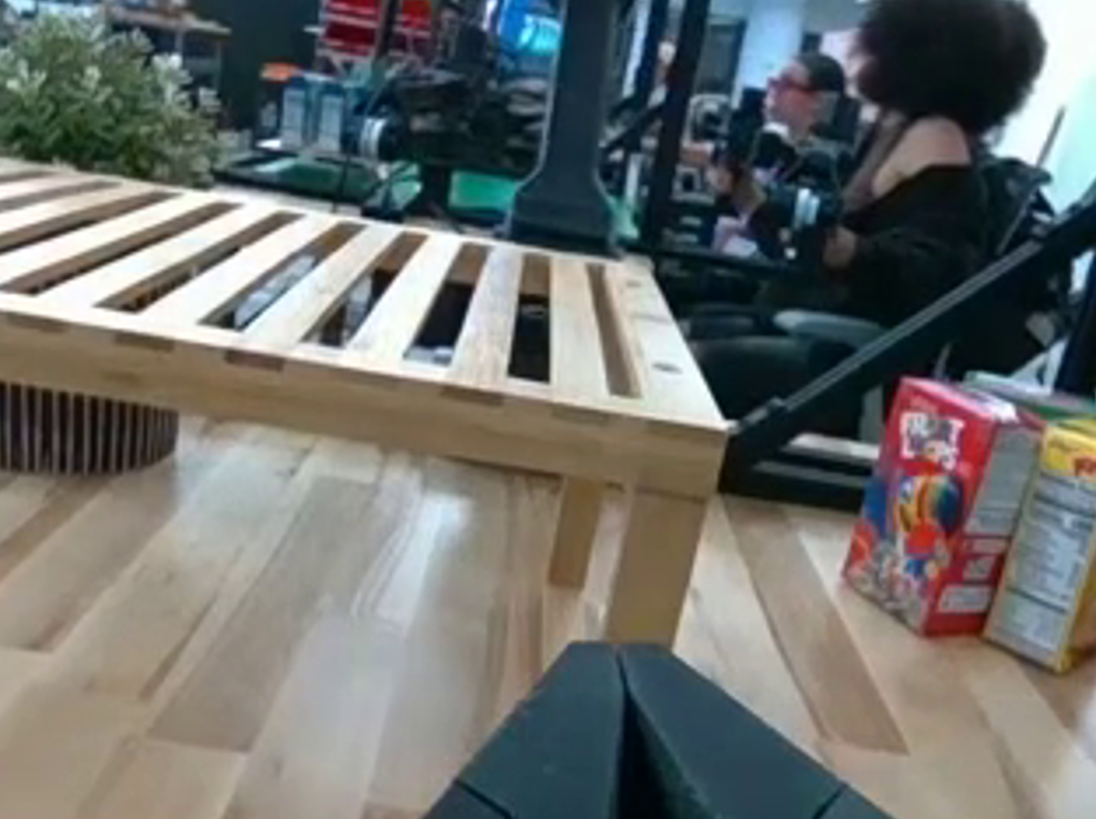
Input: How long does the red box @ (x=954, y=470) measure from end to end in centimetres? Round it.
Output: It's 12 centimetres long.
Input: What gripper opening do I need for the red box @ (x=954, y=470) in centimetres? Round it.
Output: Something like 8 centimetres.
Input: Guess how far the red box @ (x=954, y=470) is from the lens. I need it in centimetres. Round it.
Output: 58 centimetres.
